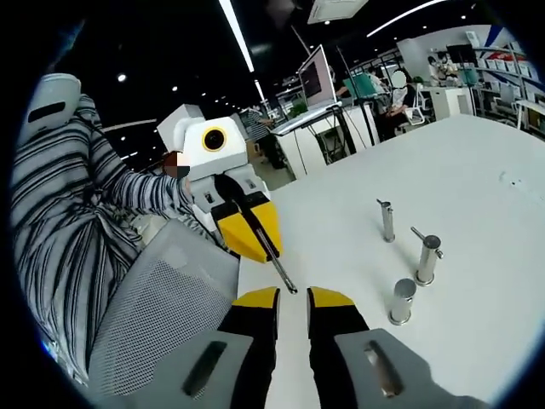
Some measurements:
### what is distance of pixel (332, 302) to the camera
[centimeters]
~8.2 centimeters.

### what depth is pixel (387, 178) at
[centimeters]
~36.2 centimeters.

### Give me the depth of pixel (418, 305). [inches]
~5.3 inches.

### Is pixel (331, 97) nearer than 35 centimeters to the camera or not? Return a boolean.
False

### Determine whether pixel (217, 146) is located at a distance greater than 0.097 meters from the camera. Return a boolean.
True

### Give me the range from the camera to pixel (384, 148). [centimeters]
~50.2 centimeters.

